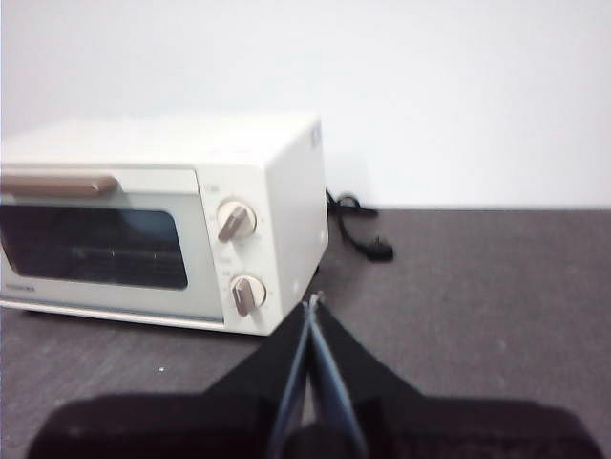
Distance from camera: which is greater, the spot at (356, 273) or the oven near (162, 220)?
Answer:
The spot at (356, 273), it's more distant.
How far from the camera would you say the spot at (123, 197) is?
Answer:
Its depth is about 40.2 centimetres.
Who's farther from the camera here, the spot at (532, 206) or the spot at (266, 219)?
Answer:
The spot at (532, 206) is further.
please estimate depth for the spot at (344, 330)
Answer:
That's 10.6 centimetres.
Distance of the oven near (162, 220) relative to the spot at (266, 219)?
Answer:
Around 10.6 centimetres.
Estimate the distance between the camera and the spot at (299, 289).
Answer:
46.8 centimetres.
